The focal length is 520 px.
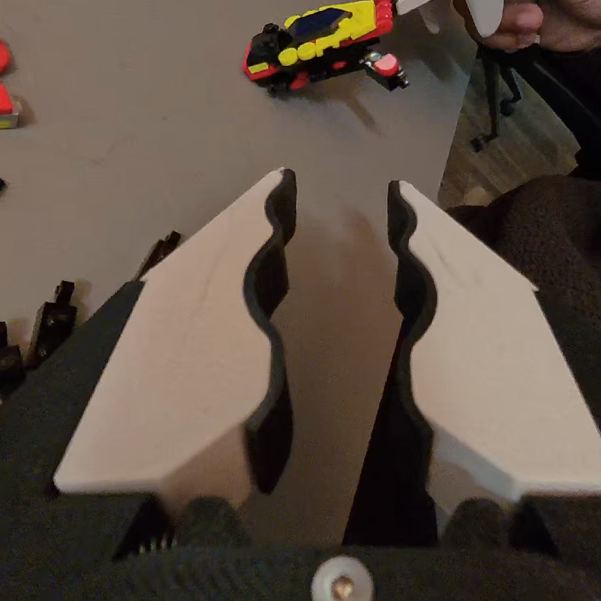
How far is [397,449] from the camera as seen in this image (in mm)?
205

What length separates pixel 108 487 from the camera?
0.227 ft

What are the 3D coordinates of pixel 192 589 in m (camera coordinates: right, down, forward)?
(-0.010, 0.027, 0.056)

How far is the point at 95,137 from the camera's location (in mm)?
171

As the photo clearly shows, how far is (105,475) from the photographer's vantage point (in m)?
0.070

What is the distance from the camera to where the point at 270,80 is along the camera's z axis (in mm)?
221

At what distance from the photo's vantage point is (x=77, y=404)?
0.079 m

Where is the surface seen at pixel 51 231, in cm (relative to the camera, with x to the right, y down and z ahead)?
(-7.0, -2.1, 15.6)

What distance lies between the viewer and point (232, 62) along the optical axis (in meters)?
0.217

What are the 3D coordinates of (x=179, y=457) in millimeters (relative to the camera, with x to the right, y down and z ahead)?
(-15, 19, 71)

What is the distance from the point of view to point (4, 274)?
0.146 m

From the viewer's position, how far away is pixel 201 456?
71mm
